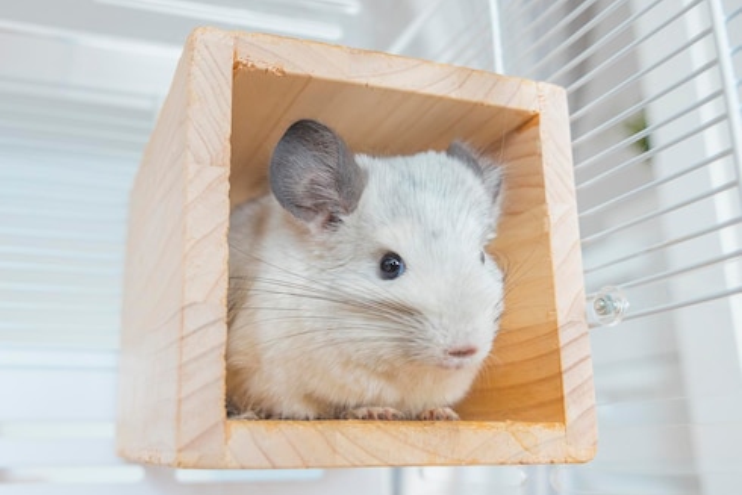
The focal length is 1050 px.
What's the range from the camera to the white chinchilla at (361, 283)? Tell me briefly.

Its depth is about 16.1 in.

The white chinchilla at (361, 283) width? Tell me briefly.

About 4.5 in across.

